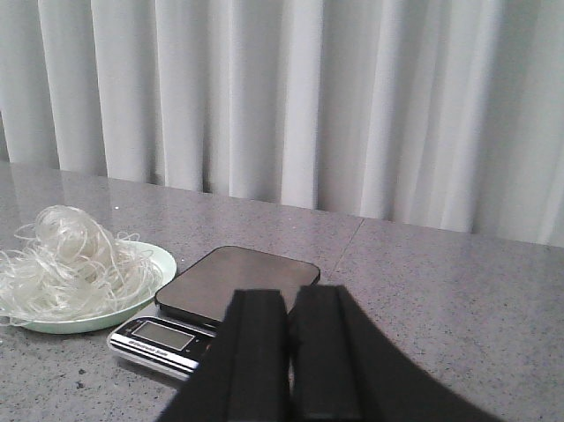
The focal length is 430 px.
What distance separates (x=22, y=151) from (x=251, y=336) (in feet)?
3.663

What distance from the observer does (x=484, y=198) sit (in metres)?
0.698

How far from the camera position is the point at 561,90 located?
61.6cm

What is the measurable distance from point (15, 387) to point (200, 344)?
6.04 inches

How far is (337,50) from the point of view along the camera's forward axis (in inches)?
27.77

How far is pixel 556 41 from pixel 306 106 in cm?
36.7

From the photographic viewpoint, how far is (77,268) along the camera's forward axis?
1.460 ft

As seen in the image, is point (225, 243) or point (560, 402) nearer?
point (560, 402)

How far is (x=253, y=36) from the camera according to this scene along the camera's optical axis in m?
0.737

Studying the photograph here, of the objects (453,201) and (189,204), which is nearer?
(453,201)

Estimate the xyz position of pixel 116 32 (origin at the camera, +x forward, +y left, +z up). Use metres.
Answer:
(0.817, 0.313, 0.338)

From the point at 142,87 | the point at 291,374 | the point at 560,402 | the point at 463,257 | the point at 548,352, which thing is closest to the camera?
the point at 291,374

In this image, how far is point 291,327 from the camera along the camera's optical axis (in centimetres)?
9.7

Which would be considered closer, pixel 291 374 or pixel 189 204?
pixel 291 374

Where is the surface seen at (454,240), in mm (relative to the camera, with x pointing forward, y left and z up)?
(676, -265, -46)

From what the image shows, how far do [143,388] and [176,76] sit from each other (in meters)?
0.587

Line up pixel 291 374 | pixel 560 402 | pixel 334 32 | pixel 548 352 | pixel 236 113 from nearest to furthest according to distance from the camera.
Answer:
pixel 291 374
pixel 560 402
pixel 548 352
pixel 334 32
pixel 236 113

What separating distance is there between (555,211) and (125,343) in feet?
2.038

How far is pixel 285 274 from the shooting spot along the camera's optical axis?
482 millimetres

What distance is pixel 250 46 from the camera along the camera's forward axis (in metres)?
0.740

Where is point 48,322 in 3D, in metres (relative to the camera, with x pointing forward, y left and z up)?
(0.414, 0.220, -0.104)

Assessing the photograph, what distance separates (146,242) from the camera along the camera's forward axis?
0.632 m

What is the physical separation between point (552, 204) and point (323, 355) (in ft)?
2.308
